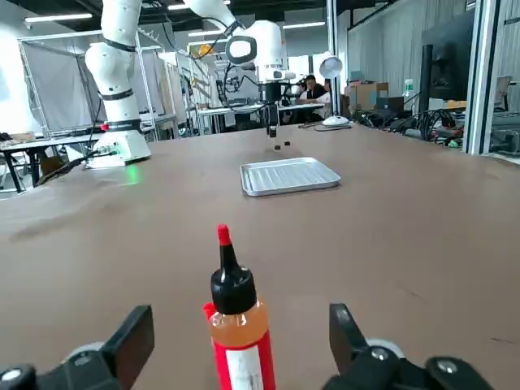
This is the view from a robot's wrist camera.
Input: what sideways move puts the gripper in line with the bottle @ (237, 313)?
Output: 0.003 meters to the left
